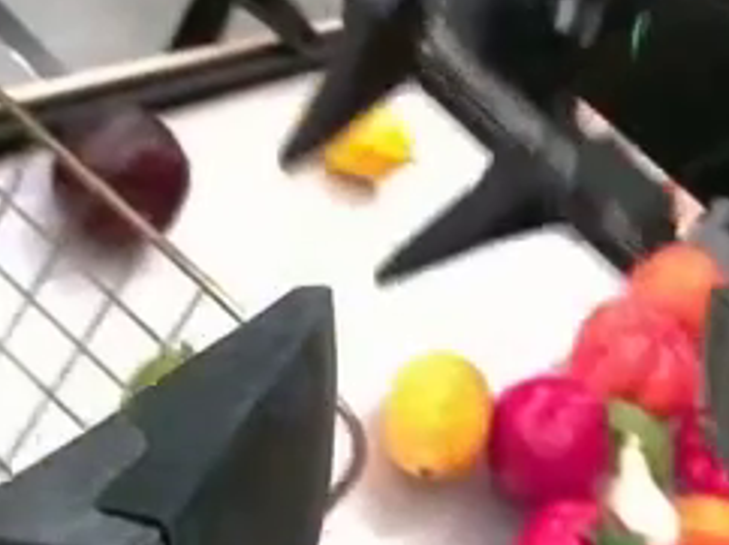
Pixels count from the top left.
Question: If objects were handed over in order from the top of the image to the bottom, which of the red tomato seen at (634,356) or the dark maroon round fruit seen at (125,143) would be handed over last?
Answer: The red tomato

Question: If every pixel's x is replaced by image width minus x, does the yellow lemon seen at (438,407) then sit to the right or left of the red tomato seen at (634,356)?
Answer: Right

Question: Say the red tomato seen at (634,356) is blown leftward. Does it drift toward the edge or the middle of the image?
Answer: The middle

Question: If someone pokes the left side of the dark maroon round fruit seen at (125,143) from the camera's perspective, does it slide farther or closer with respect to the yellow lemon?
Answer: Closer

